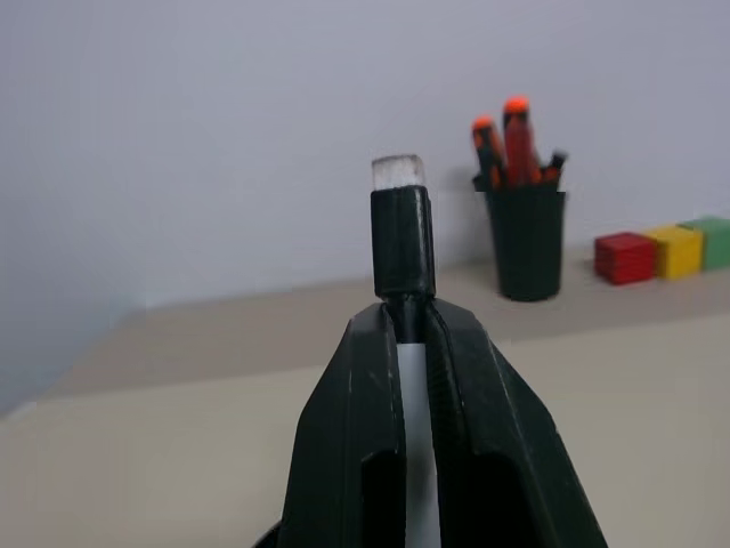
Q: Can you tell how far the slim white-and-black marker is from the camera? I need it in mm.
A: Estimated at 108 mm.
